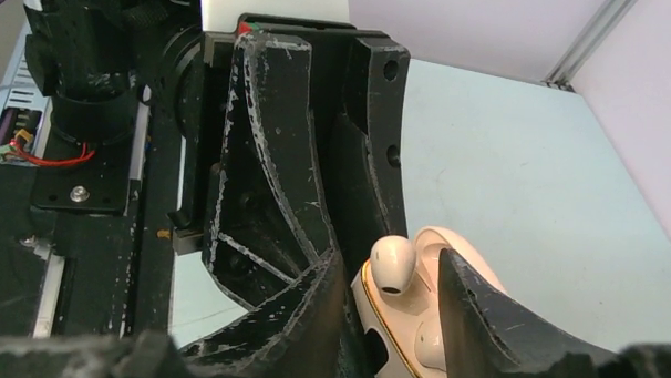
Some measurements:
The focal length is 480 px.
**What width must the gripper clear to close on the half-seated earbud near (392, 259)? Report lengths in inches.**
approximately 0.6 in

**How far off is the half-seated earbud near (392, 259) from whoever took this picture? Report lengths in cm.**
approximately 14.6 cm

